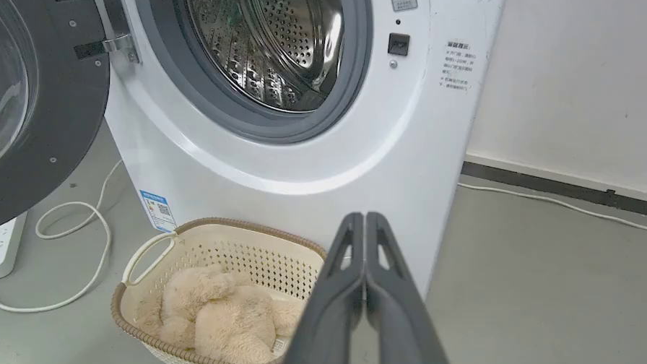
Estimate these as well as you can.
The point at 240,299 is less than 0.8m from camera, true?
Yes.

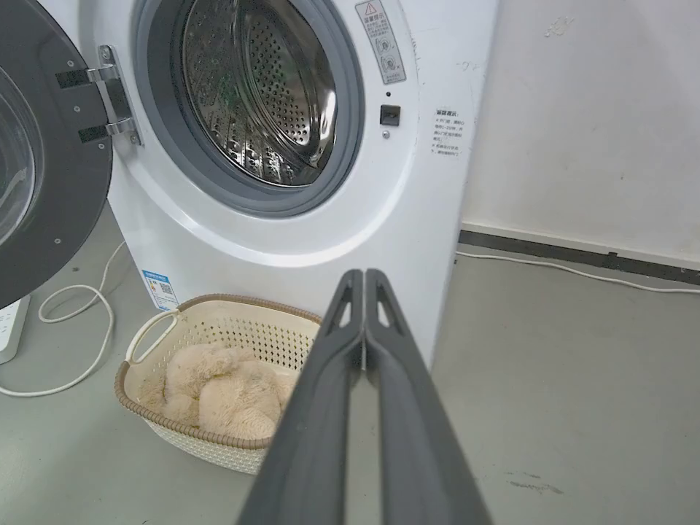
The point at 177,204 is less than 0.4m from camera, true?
No.

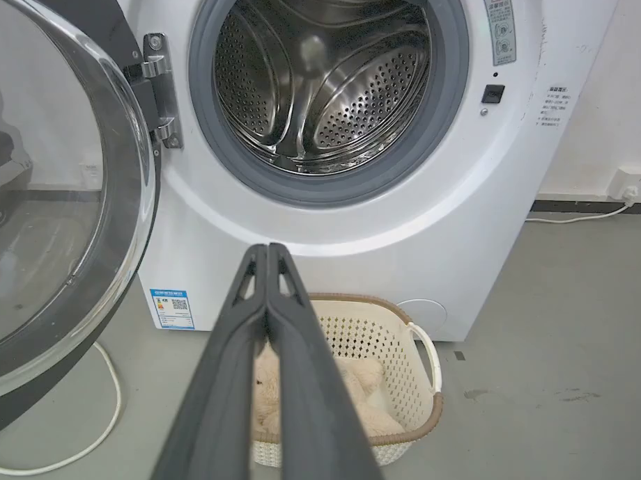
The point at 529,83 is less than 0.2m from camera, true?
No.

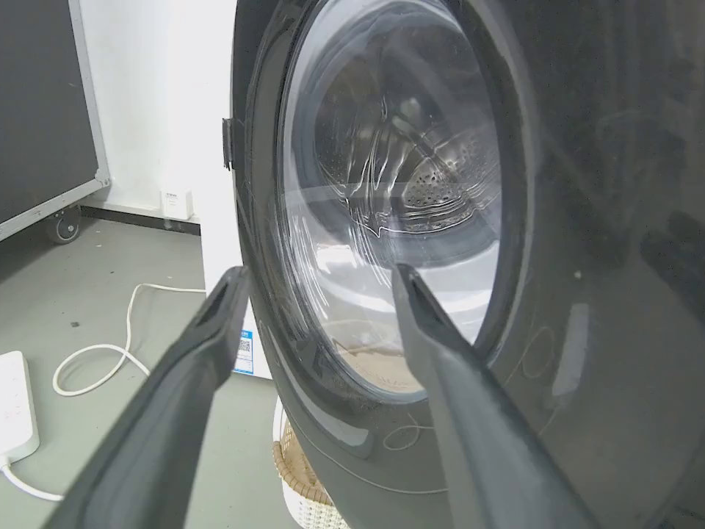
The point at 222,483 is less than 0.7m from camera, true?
Yes.

